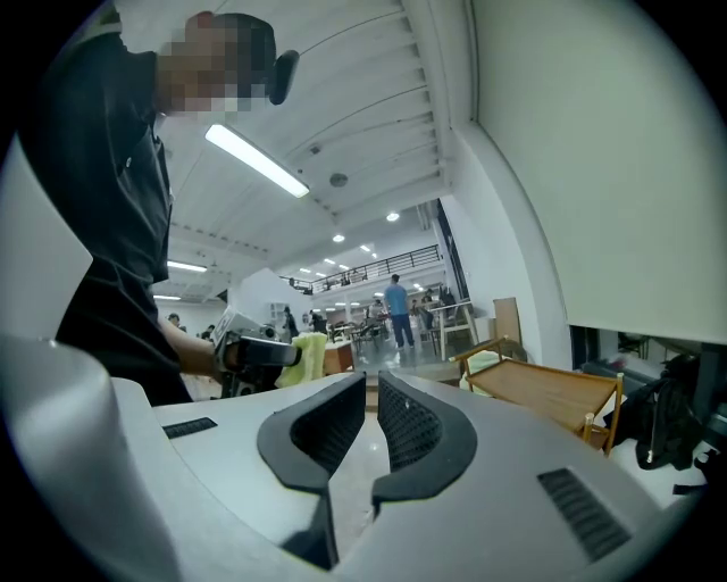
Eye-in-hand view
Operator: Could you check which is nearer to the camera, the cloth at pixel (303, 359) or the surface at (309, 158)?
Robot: The cloth at pixel (303, 359)
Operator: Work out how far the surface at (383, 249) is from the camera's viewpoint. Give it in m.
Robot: About 4.534 metres
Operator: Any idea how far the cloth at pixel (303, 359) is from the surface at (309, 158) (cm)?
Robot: About 218.7 centimetres
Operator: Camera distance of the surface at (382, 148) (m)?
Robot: About 1.668 metres
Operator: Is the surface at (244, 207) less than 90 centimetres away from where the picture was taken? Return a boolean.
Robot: False
